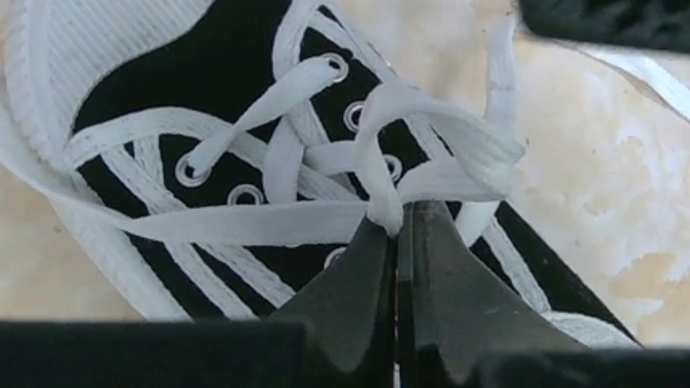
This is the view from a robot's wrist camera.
In the direction the gripper is pointing, how far off is the sneaker (centimetres)? ~2.5 centimetres
How far must I translate sideways so my jaws align with the sneaker (centimetres)? 4.7 centimetres left
